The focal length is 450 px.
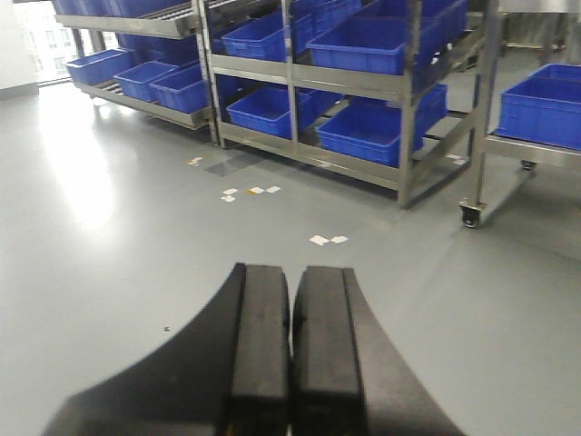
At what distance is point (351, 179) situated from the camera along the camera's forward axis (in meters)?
2.226

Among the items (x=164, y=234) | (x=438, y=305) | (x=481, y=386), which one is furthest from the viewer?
(x=164, y=234)

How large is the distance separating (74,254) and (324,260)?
3.227 ft

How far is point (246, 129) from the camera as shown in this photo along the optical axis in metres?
2.481

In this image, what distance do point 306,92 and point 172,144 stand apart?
95.6 centimetres

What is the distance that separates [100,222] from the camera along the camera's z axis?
2013 mm

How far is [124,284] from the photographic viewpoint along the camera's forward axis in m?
1.585

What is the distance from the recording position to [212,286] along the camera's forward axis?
154.1 cm

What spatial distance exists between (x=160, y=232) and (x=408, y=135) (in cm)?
108.8

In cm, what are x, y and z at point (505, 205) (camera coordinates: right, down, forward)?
(94.5, 3.3, 188.9)

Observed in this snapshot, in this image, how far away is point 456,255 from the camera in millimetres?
1601

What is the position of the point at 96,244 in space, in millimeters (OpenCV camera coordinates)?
(-748, 192, 1843)

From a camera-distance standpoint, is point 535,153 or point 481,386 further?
point 535,153

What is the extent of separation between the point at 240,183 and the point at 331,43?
0.803m

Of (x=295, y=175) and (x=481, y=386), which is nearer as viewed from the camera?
(x=481, y=386)

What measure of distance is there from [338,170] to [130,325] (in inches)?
45.33

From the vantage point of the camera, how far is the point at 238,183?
7.459ft

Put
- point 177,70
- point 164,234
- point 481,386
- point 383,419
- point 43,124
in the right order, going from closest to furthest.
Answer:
point 383,419 < point 481,386 < point 164,234 < point 177,70 < point 43,124

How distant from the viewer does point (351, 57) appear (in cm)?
183.3

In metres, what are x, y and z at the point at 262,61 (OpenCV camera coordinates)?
(-0.082, -0.668, 2.197)

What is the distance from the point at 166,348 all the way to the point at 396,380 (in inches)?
1.64

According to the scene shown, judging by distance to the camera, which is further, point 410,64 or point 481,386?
point 410,64

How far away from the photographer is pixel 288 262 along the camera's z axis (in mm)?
1637
